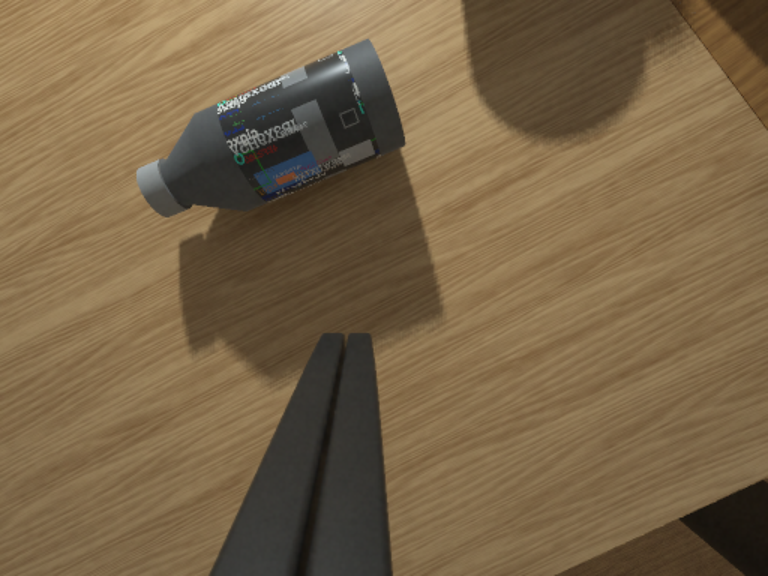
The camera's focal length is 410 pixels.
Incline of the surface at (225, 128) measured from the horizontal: 6 deg
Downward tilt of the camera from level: 86 deg
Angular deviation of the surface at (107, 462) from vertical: 90 deg
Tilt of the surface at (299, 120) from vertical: 74 deg
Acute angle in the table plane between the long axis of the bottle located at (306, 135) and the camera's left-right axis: 21 deg
